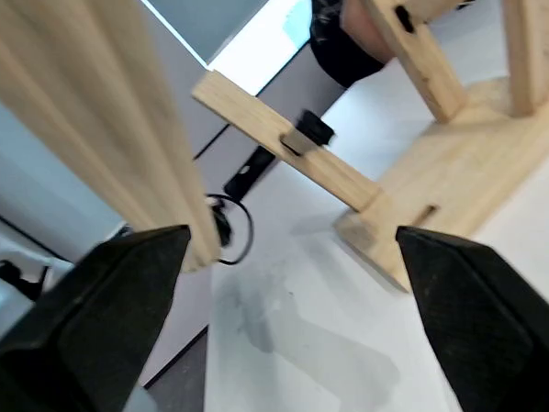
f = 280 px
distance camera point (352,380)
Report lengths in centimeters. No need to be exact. 20 cm, roughly.
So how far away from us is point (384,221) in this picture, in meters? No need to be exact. Looks like 0.27 m.
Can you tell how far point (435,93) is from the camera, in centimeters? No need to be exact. About 31 cm.
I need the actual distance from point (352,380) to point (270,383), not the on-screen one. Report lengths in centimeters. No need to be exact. ~9 cm
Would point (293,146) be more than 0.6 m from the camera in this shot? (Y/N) N
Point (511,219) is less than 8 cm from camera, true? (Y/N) N
